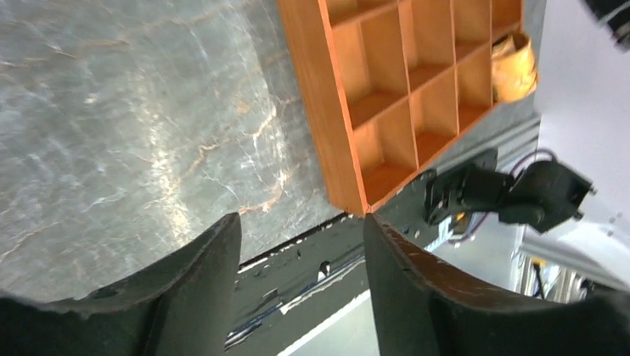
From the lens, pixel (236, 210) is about 12.1 in away.
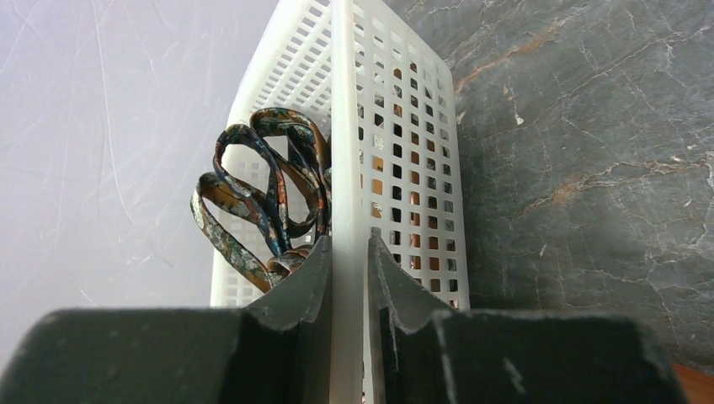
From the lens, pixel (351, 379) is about 4.5 in away.
